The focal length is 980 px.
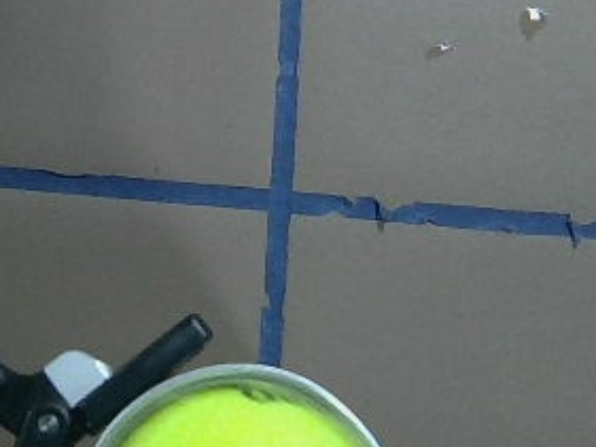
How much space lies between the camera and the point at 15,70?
1.431 feet

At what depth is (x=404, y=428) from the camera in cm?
43.6

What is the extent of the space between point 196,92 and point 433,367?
0.518ft

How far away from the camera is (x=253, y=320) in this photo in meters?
0.435

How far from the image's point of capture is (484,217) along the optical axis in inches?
17.61

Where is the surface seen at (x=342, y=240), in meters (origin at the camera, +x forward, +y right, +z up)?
(0.441, 0.019, -0.007)

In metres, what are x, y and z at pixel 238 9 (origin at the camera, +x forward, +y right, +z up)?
(0.447, -0.027, 0.099)

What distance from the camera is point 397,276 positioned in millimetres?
442

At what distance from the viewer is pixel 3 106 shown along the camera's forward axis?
0.434m

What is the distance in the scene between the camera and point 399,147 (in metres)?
0.447

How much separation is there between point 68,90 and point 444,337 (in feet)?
0.650

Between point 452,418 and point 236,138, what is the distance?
0.492ft

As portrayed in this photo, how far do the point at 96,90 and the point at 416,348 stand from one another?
0.594 feet

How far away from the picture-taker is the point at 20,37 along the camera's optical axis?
43.8 centimetres

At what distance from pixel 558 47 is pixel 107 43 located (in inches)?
8.06

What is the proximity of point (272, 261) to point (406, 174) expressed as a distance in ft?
0.233

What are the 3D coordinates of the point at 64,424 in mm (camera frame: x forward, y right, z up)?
(230, -54, -47)

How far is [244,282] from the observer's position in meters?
0.436
